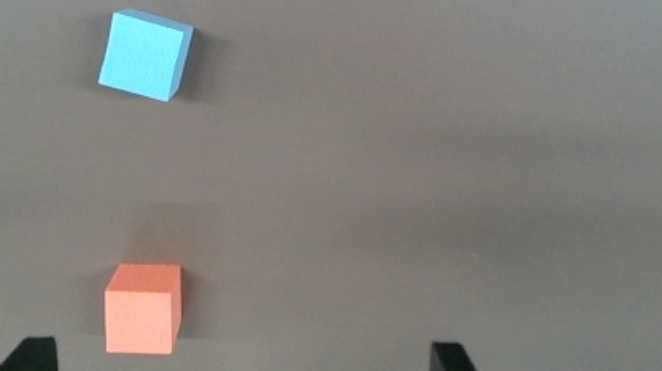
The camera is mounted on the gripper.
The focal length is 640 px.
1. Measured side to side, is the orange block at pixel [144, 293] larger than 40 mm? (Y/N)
Y
